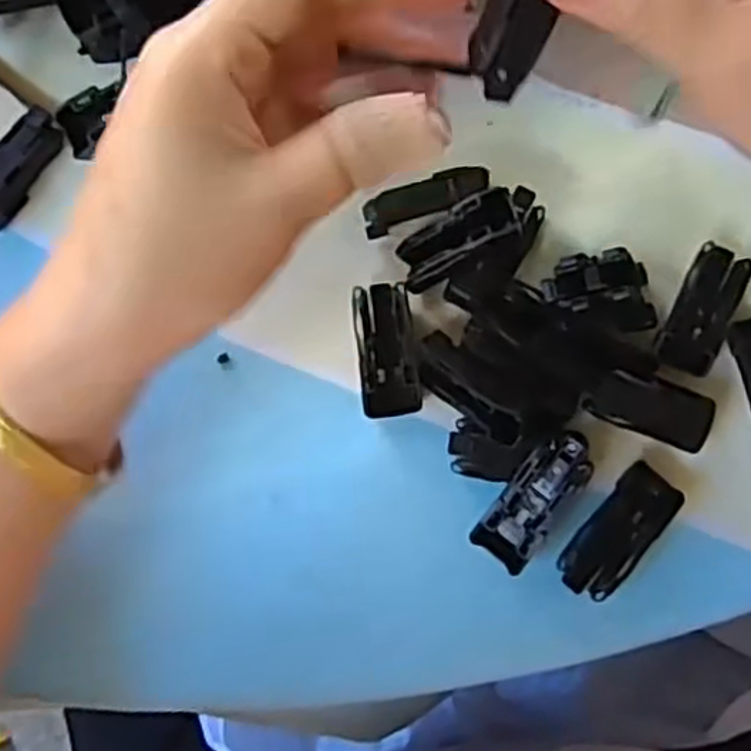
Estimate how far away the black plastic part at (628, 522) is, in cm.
31.1
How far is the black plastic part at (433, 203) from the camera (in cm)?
32.6
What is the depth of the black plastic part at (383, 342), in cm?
32.4
